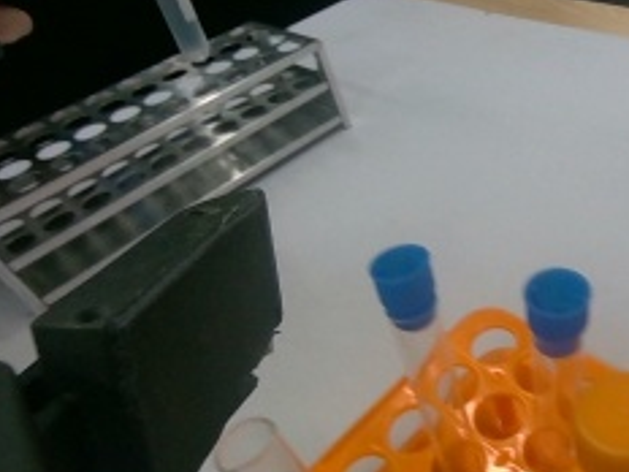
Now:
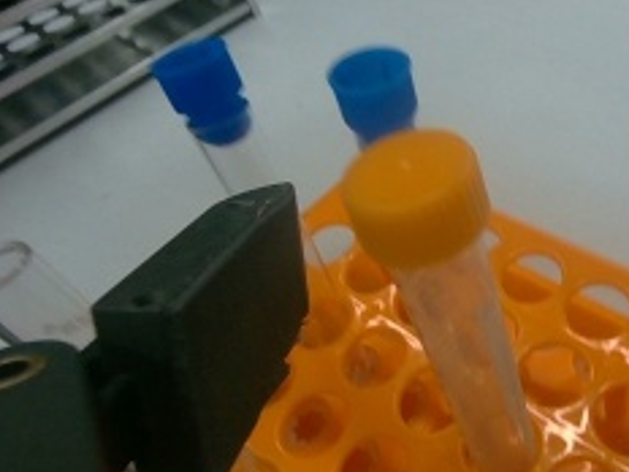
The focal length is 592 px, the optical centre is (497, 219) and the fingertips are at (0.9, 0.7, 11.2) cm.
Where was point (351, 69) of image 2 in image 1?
[541, 290]
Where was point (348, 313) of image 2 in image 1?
[482, 459]
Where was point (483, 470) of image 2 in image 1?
out of view
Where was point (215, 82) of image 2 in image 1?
[419, 286]
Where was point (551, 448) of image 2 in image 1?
out of view
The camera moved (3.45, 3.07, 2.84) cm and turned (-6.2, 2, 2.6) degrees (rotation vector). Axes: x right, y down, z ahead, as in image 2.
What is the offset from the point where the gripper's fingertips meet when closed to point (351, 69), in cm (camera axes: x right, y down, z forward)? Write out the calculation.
Match in image 1: (541, 290)
Lens distortion: small
Without the rotation = (541, 290) rotated by (6.2, -2, -2.6) degrees = (522, 224)
Disparity in x = 522 - 351 = 171 px
Pixels from centre = 522 - 497 = 25 px
Depth = (focal length * move right - pixels from centre * move ahead) / disparity = (592 * 3.45 - 25 * 2.84) / 171 = (2042.4 - 71) / 171 = 1971.4 / 171 = 11.5 cm
Right of the camera = (x - centre x) * depth / focal length = (351 - 497) * 11.5 / 592 = -2.8 cm
Down from the camera = (y - centre y) * depth / focal length = (69 - 219) * 11.5 / 592 = -2.9 cm
Offset = (right, down, depth) - fingertips = (-2.8, -2.9, 11.5) - (0.9, 0.7, 11.2) = (-3.7, -3.6, 0.3) cm
Would the fingertips close on that exact spot? no
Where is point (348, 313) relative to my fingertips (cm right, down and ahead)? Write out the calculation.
Match in image 1: (482, 459)
Lens distortion: small
Without the rotation = (482, 459) rotated by (6.2, -2, -2.6) degrees = (471, 388)
Disparity in x = 471 - 348 = 123 px
Pixels from centre = 471 - 497 = -26 px
Depth = (focal length * move right - pixels from centre * move ahead) / disparity = (592 * 3.45 - (-26) * 2.84) / 123 = (2042.4 - (-73.84)) / 123 = 2116.24 / 123 = 17.2 cm
Right of the camera = (x - centre x) * depth / focal length = (348 - 497) * 17.2 / 592 = -4.3 cm
Down from the camera = (y - centre y) * depth / focal length = (313 - 219) * 17.2 / 592 = 2.7 cm
Offset = (right, down, depth) - fingertips = (-4.3, 2.7, 17.2) - (0.9, 0.7, 11.2) = (-5.2, 2.0, 6.0) cm
Would the fingertips close on that exact spot? no
